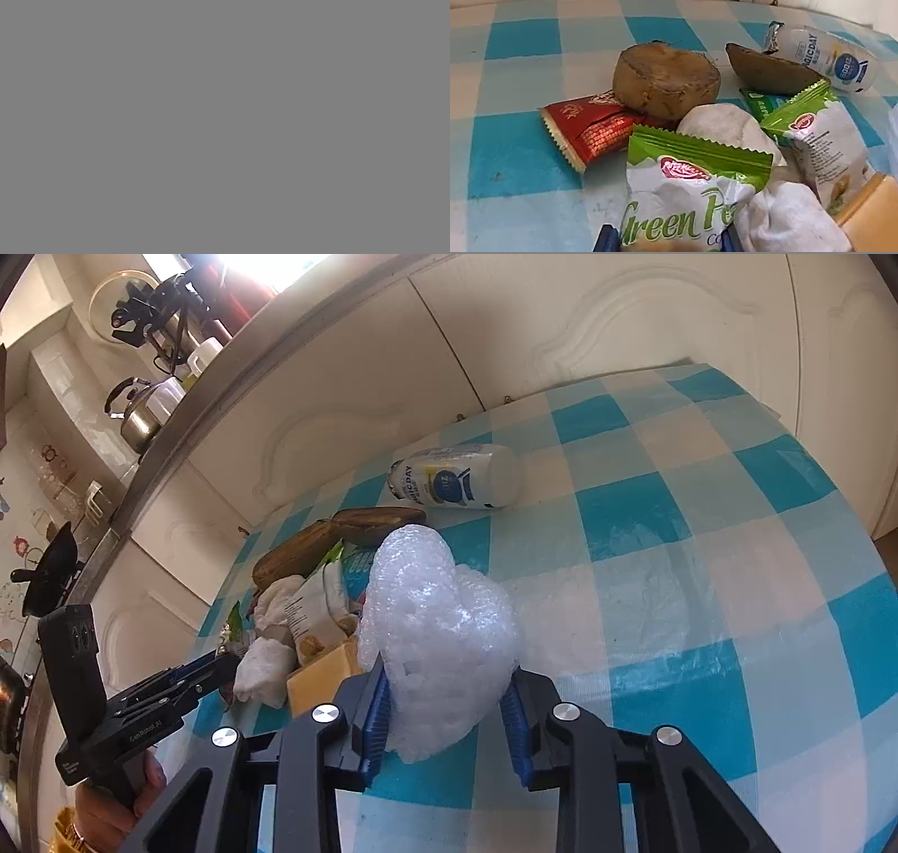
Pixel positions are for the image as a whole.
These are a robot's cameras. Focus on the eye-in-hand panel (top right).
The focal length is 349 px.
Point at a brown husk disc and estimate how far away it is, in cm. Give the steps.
Pixel: (667, 76)
Edge pixels: (614, 69), (716, 98)
Span in the image = √((716 - 614)² + (98 - 69)²) = 106 px
Actual span ≈ 5.5 cm
Depth = focal length · actual span / span in the image = 349 · 5.5 / 106 = 18.1 cm
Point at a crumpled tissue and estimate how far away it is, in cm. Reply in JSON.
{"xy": [793, 229], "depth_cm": 12.5}
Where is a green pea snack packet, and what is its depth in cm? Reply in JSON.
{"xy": [680, 229], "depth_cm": 11.4}
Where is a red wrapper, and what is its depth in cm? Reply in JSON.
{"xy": [588, 128], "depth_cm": 16.4}
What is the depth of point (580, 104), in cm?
17.7
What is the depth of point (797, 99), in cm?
18.5
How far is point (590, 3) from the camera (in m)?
0.289
